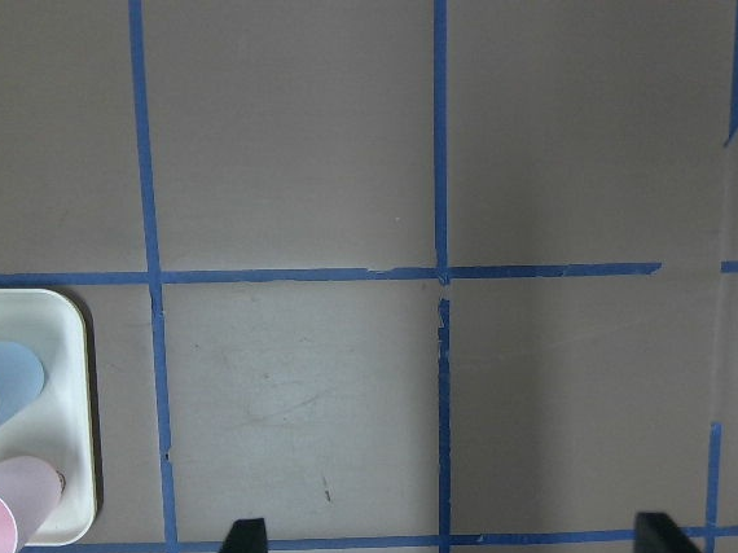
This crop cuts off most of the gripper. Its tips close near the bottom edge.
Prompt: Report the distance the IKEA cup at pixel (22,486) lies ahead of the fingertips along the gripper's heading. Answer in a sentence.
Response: The approach depth from the fingertips to the IKEA cup at pixel (22,486) is about 292 millimetres.

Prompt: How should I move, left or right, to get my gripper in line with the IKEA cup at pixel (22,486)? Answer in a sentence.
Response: The side of the gripper that the IKEA cup at pixel (22,486) is on is the left.

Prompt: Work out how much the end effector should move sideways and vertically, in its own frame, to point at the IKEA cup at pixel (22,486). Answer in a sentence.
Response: The in-plane displacement from the gripper axis to the IKEA cup at pixel (22,486) amounts to 309 millimetres to the left and 111 millimetres down.

